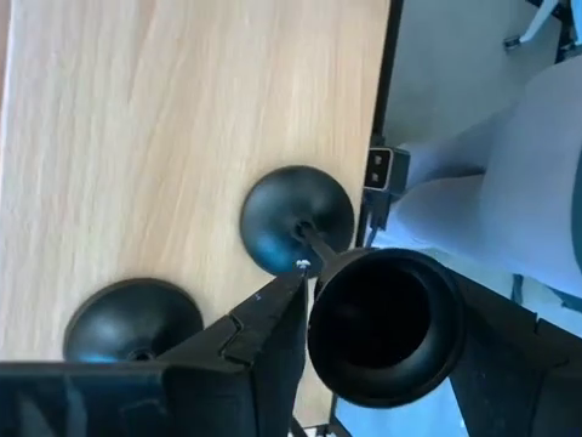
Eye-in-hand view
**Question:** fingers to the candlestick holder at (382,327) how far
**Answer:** 25 mm

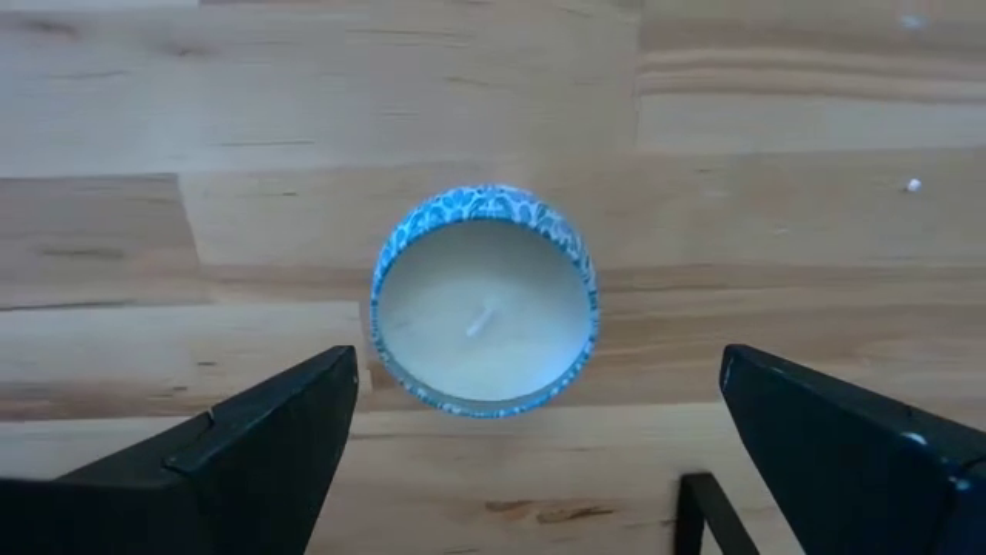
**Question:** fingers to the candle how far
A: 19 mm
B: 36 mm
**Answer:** B

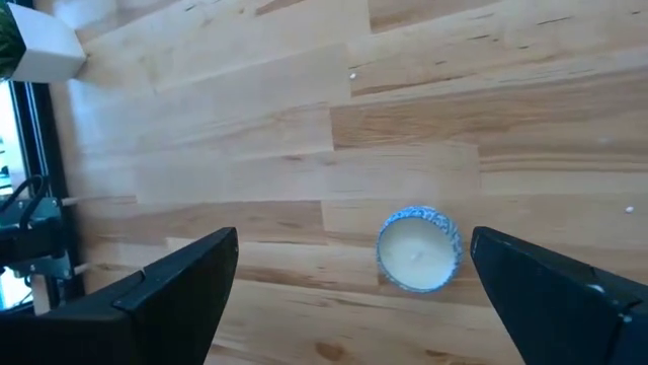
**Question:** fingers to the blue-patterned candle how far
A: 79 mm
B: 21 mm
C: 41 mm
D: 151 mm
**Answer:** D

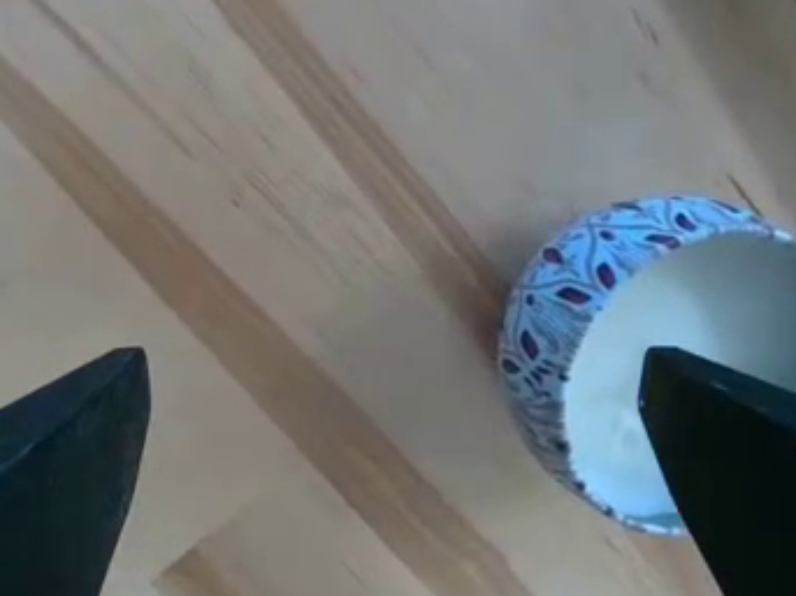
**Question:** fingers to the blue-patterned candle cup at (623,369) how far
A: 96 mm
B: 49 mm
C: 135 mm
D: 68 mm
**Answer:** B

